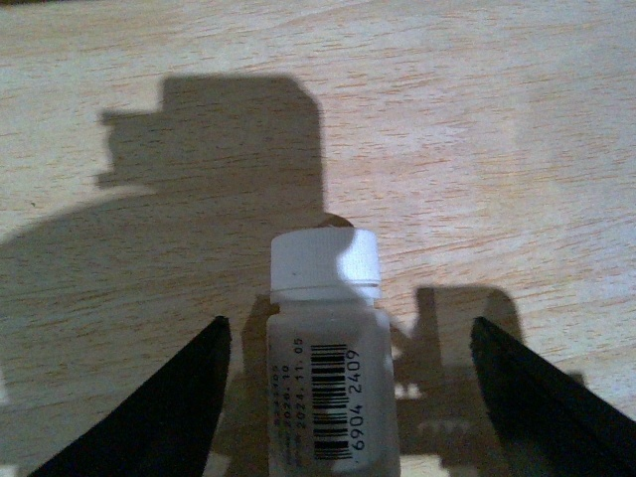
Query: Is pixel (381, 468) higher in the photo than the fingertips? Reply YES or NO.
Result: NO.
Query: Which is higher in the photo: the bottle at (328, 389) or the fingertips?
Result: The fingertips.
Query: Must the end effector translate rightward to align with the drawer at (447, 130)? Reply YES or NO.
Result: YES.
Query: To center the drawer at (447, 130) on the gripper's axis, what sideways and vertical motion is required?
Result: 3.3 centimeters to the right, 3.8 centimeters up.
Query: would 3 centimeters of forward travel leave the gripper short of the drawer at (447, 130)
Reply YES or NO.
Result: YES.
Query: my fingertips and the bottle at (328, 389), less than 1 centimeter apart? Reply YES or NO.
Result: NO.
